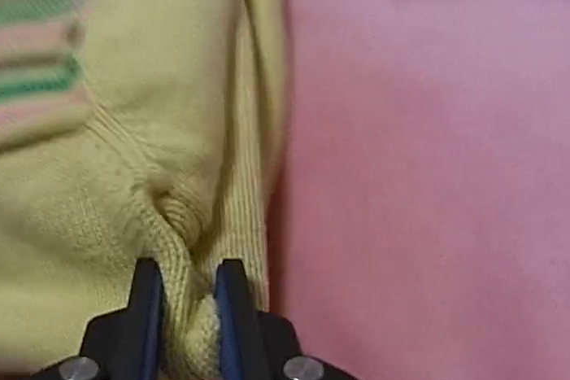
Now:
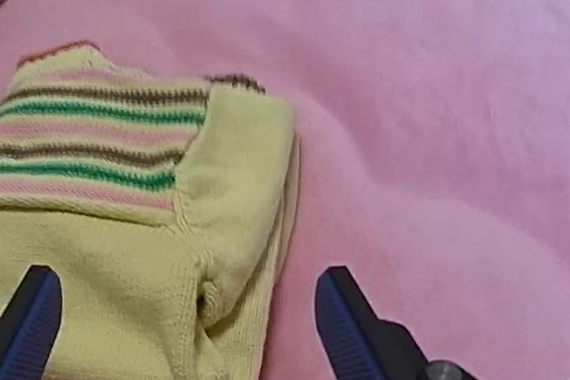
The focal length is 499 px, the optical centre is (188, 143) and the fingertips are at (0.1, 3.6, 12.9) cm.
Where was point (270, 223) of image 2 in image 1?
[221, 87]
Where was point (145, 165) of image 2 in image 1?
[52, 62]
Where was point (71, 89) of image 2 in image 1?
out of view
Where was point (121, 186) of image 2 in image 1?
[30, 99]
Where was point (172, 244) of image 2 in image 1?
[100, 152]
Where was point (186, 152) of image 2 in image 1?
[87, 27]
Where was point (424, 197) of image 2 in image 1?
[464, 2]
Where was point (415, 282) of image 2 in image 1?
[479, 118]
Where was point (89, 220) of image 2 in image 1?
[4, 158]
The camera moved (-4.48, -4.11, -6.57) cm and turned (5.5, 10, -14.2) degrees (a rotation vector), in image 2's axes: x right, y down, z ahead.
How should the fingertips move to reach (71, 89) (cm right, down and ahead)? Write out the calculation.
In image 1: out of view, so can't triangulate
Depth ≈ 27.3 cm
Right of the camera ≈ -6.6 cm
Down from the camera ≈ -3.0 cm
Offset = (right, down, depth) - fingertips = (-6.6, -3.0, 27.3) - (0.1, 3.6, 12.9) = (-6.7, -6.6, 14.4) cm
Between the fingers? no
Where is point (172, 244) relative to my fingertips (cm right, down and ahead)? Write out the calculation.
In image 1: (100, 152)
Lens distortion: small
Without the rotation = (100, 152) rotated by (-5.5, -10, 14.2) degrees = (1, 167)
Disparity in x = 1 - 172 = -171 px
Pixels from centre = 1 - 188 = -187 px
Depth = (focal length * move right - pixels from centre * move ahead) / disparity = (499 * (-4.48) - (-187) * (-6.57)) / (-171) = (-2235.52 - 1228.59) / (-171) = -3464.11 / (-171) = 20.3 cm
Right of the camera = (x - centre x) * depth / focal length = (172 - 188) * 20.3 / 499 = -0.7 cm
Down from the camera = (y - centre y) * depth / focal length = (244 - 143) * 20.3 / 499 = 4.1 cm
Offset = (right, down, depth) - fingertips = (-0.7, 4.1, 20.3) - (0.1, 3.6, 12.9) = (-0.8, 0.5, 7.4) cm
Between the fingers? no
